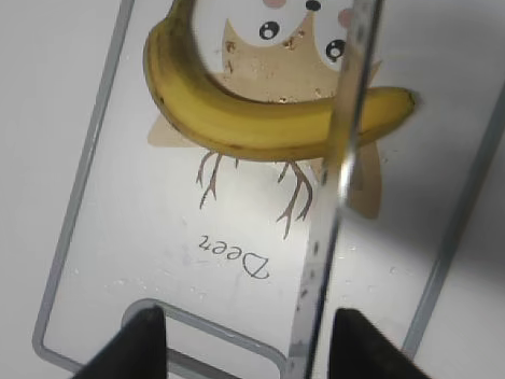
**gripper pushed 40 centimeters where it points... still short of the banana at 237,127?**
nope

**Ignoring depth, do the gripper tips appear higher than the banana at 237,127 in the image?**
nope

